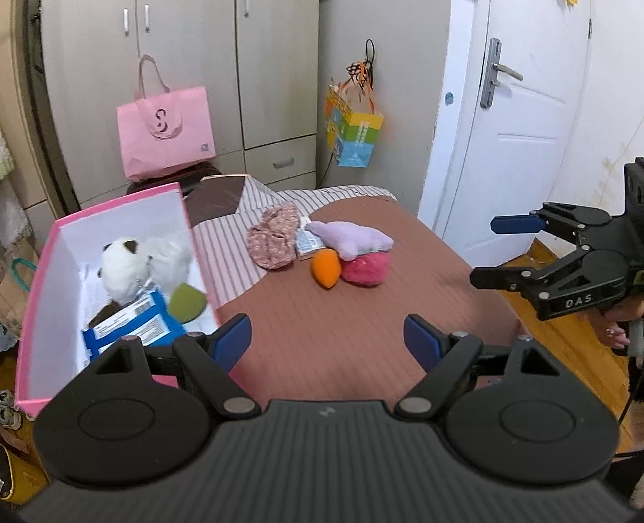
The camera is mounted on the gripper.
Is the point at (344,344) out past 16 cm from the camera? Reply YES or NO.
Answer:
YES
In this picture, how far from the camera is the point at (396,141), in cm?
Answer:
Around 86.1 cm
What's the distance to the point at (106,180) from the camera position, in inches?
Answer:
Around 33.7 in
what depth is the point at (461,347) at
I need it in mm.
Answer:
Around 87 mm
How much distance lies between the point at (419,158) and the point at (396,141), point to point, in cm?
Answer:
Around 10.4 cm
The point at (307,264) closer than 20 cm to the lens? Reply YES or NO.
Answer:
NO
